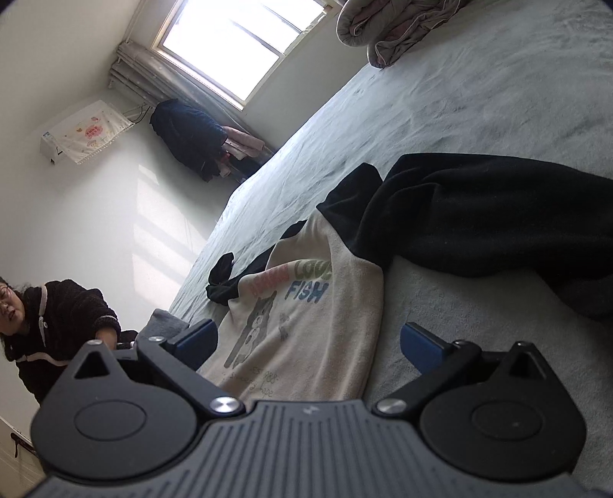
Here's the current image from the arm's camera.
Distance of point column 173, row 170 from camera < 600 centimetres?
Yes

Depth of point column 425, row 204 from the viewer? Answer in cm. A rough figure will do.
Depth: 23 centimetres.

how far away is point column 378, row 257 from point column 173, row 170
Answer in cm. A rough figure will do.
Straight line: 279 centimetres.

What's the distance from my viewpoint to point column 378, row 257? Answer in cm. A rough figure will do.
Its depth is about 23 centimetres.

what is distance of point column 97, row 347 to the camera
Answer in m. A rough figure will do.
0.07 metres, roughly.

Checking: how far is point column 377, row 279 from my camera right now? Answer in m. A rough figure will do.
0.22 metres or so.

